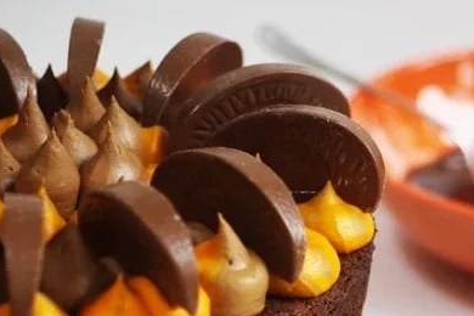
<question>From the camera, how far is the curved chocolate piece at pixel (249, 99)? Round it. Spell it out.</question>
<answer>Fifty-five centimetres.</answer>
